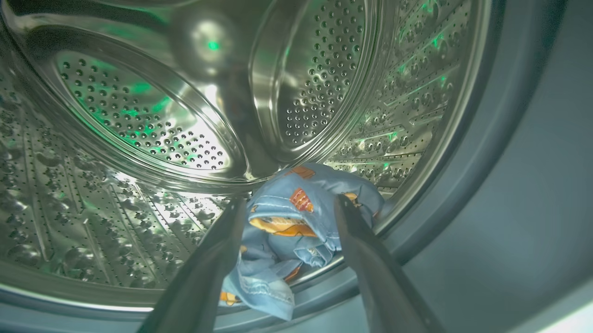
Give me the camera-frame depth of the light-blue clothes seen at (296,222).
Close to 0.144 m.
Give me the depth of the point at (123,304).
Close to 0.169 m.
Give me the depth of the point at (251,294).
Close to 0.146 m.
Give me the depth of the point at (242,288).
Close to 0.145 m.
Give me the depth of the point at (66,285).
Close to 0.157 m.
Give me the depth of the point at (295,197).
Close to 0.145 m.
